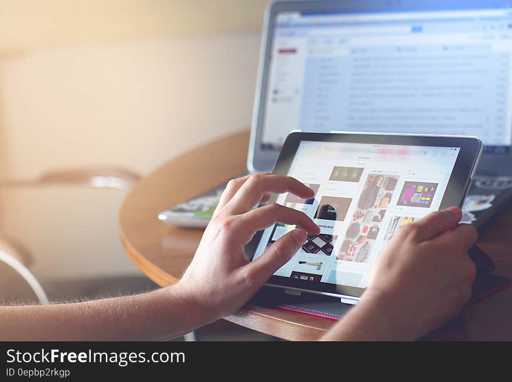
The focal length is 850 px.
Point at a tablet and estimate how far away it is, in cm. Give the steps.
Position in the image: (361, 200)
Edges: (249, 257), (475, 137)
Size in the image = sqrt((475 - 249)**2 + (257 - 137)**2) = 256 px
Actual size ~ 23.5 cm
Depth = focal length * actual size / size in the image = 850 * 23.5 / 256 = 78.0 cm
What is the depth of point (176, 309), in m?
0.77
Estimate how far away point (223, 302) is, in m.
0.76
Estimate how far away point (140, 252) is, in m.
0.93
